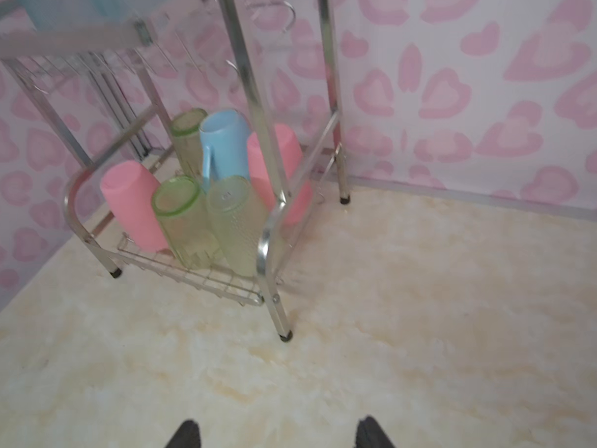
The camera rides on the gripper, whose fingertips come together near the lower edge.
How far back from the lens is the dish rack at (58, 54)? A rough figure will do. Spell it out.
Twenty-one centimetres.
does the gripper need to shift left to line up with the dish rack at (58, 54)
Yes.
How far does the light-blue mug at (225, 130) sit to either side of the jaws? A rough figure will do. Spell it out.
Left: six centimetres.
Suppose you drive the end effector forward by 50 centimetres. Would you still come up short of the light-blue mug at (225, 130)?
No.
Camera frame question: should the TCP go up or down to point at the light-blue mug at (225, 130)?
Up.
